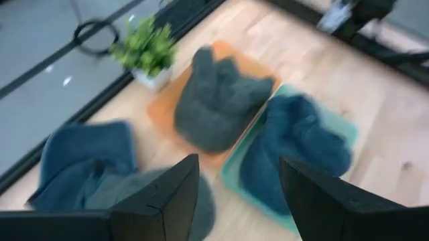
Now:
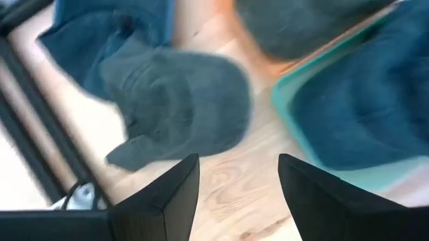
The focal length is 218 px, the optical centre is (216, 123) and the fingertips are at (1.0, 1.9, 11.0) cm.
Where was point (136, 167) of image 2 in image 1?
out of view
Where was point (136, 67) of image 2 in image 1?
[118, 194]
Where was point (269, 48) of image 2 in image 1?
[208, 148]
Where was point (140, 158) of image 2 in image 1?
out of view
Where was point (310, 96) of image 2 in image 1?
[248, 169]
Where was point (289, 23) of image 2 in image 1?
[215, 128]
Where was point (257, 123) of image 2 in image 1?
[221, 205]
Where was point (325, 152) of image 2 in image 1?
[276, 205]
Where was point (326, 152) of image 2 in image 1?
[277, 205]
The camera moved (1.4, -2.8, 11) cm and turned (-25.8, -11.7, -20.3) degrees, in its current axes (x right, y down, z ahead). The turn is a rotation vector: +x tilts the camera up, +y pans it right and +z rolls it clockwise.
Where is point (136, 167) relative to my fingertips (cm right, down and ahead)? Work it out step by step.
In image 1: out of view, so can't triangulate
Depth by eye ≈ 33.6 cm
Right of the camera = (x - centre x) * depth / focal length = (136 - 216) * 33.6 / 218 = -12.3 cm
Down from the camera = (y - centre y) * depth / focal length = (167 - 123) * 33.6 / 218 = 6.8 cm
Offset = (right, down, depth) - fingertips = (-12.3, 6.8, 33.6) - (1.0, 1.9, 11.0) = (-13.3, 4.9, 22.6) cm
Would the fingertips close on that exact spot? no
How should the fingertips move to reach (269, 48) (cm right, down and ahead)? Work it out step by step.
In image 1: (208, 148)
Lens distortion: small
Corrected for the turn = (208, 148) rotated by (25.8, 11.7, 20.3) degrees = (263, 52)
Parallax in x = 263 - 269 = -6 px, too small to triangulate
Depth by eye ≈ 32.1 cm
Right of the camera = (x - centre x) * depth / focal length = (269 - 216) * 32.1 / 218 = 7.8 cm
Down from the camera = (y - centre y) * depth / focal length = (48 - 123) * 32.1 / 218 = -11.0 cm
Offset = (right, down, depth) - fingertips = (7.8, -11.0, 32.1) - (1.0, 1.9, 11.0) = (6.8, -12.9, 21.1) cm
Would the fingertips close on that exact spot? no
